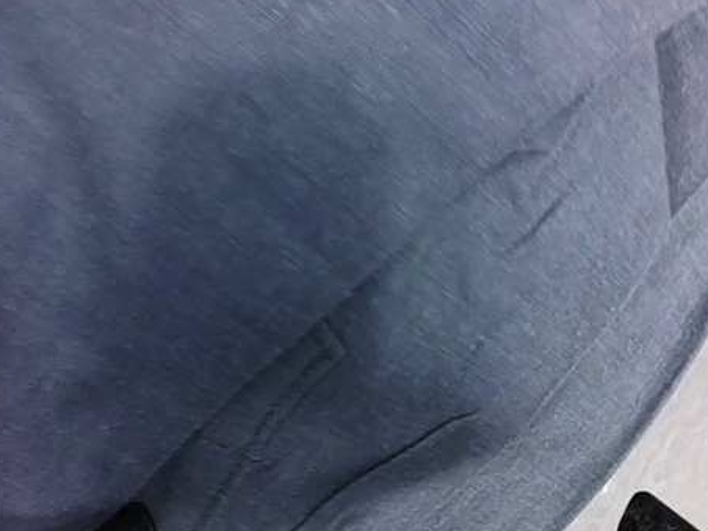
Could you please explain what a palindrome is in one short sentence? A palindrome is a word or phrase that reads the same forwards and backwards.
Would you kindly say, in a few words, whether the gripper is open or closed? It is open.
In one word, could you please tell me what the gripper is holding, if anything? Nothing
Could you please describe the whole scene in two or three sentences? A close-up view shows blue-grey fabric, apparently part of a garment, filling most of the picture. It has seams, creases and a layered strip running diagonally, with a darker patch near the upper right edge. A pale surface shows at the lower right, and dark tips are visible at the bottom corners.
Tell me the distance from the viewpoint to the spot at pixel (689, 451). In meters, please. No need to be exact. ~0.15 m
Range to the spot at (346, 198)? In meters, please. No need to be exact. ~0.10 m
